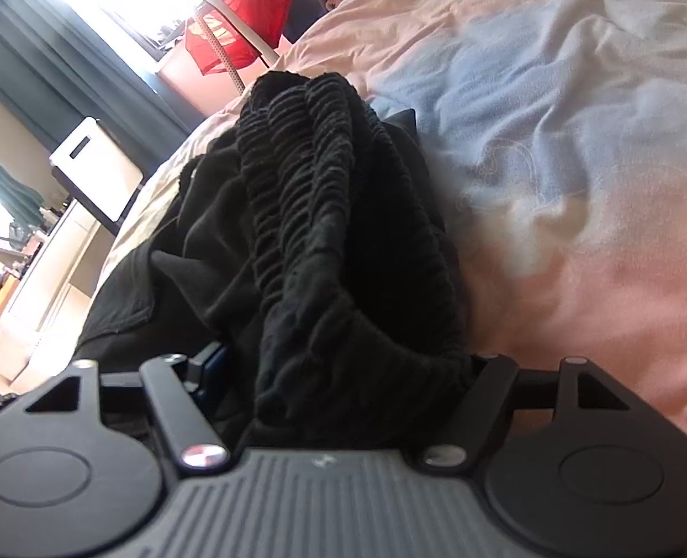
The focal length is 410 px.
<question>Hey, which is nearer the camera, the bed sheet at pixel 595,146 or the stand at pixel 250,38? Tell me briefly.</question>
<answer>Closer: the bed sheet</answer>
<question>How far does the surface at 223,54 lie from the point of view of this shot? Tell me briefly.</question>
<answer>Approximately 108.5cm.</answer>
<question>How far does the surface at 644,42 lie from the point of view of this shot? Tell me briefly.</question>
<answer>About 17.0cm from the camera.</answer>
